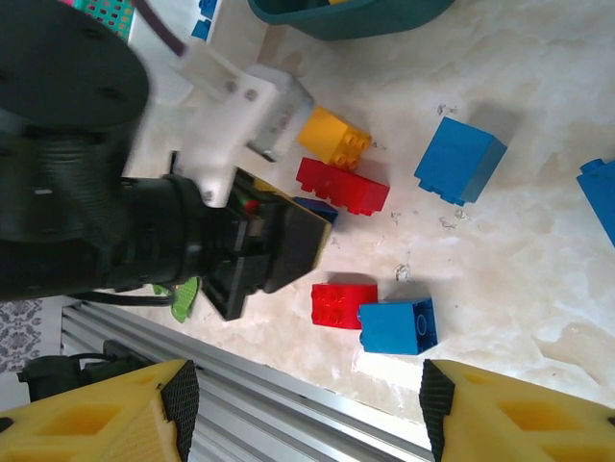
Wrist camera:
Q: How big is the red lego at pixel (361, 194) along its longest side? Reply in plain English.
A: I'd put the red lego at pixel (361, 194) at 69 millimeters.
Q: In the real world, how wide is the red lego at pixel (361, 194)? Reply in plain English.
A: I'd say 25 millimeters.
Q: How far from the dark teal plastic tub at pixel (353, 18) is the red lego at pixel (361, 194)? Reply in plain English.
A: About 113 millimeters, straight-line.
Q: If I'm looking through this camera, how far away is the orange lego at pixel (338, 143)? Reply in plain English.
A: It's 268 millimeters away.
